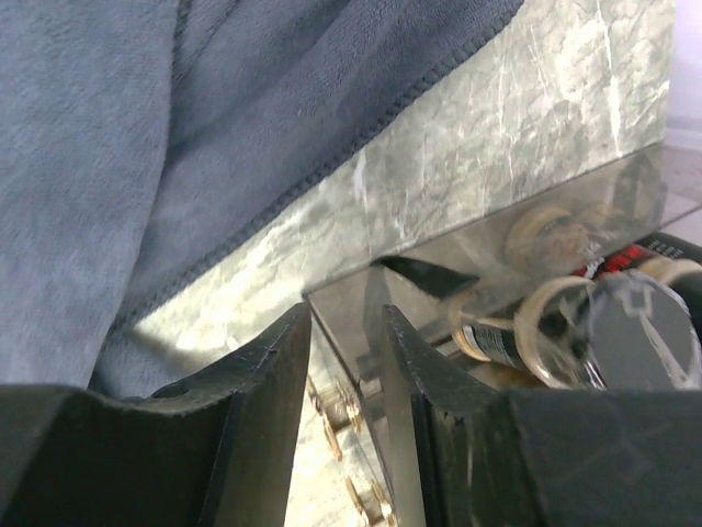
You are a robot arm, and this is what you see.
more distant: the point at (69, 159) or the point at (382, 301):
the point at (382, 301)
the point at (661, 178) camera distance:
215 mm
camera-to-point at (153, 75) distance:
119 mm
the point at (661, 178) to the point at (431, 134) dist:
126 mm
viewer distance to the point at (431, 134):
184 mm
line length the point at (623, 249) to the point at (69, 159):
202 mm
